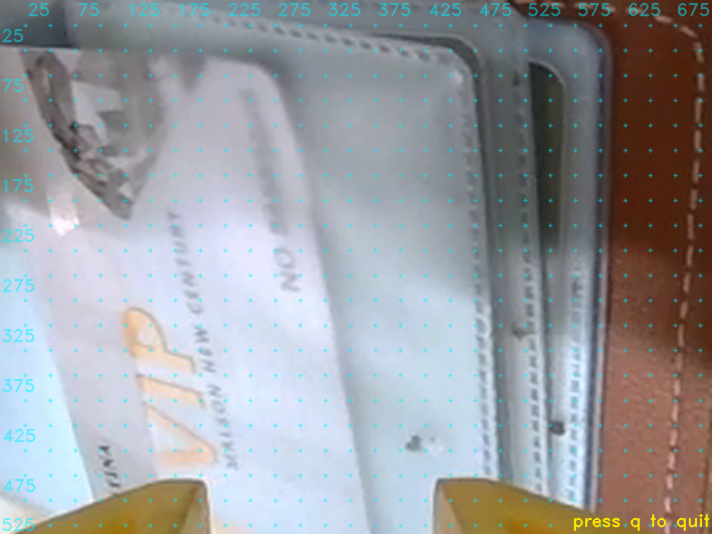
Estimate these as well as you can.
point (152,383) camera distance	15cm
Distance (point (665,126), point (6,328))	11cm
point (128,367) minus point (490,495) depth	6cm
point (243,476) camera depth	14cm
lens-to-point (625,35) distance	9cm
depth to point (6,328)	16cm
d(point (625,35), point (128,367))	8cm
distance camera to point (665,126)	10cm
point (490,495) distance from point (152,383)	7cm
